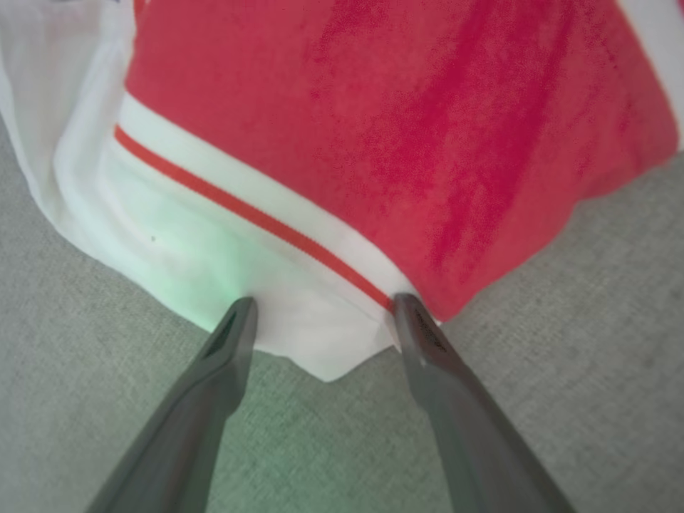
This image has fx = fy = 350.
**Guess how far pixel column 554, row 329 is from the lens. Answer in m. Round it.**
roughly 0.08 m

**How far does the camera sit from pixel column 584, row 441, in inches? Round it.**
roughly 3 in

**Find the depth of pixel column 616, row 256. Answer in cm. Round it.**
roughly 8 cm

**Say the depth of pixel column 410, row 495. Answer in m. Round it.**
roughly 0.10 m

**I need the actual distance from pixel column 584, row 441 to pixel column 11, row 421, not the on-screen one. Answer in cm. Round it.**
roughly 23 cm

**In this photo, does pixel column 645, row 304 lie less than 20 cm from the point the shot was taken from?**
yep

